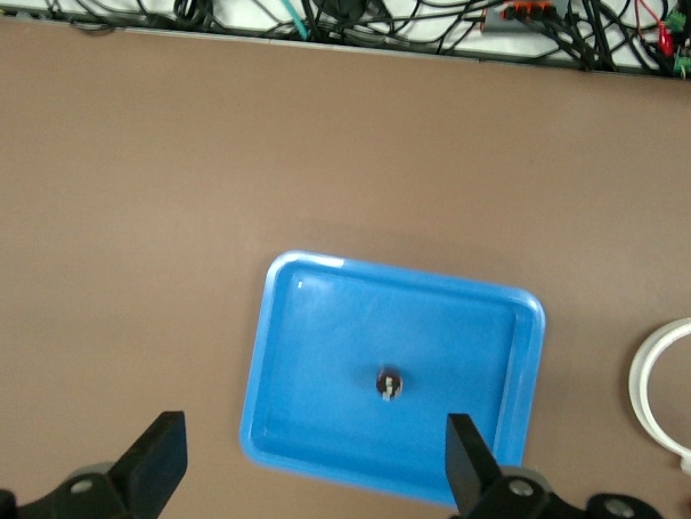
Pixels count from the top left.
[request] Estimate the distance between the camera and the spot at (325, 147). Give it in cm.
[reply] 56.7
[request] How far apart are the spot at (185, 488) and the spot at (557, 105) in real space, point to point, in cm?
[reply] 67.9
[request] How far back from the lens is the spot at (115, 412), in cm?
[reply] 57.4
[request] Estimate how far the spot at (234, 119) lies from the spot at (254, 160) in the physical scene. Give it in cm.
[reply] 6.1
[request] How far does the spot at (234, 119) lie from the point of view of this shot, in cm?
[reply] 57.7
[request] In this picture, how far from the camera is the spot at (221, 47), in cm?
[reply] 58.2
